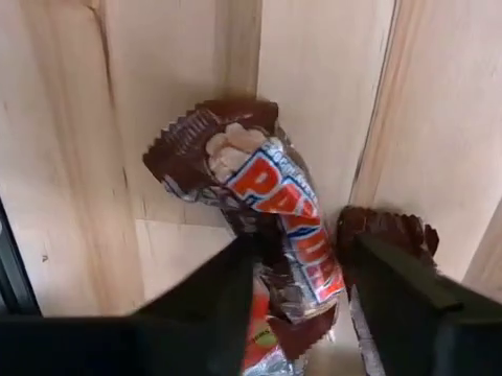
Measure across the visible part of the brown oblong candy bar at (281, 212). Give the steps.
True span ≈ 7.0 cm
Edge pixels: (189, 112), (342, 279)
Span in the image = sqrt((342 - 189)^2 + (279 - 112)^2) = 226 px
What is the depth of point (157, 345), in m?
0.04
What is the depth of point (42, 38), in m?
0.10
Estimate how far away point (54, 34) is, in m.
0.10
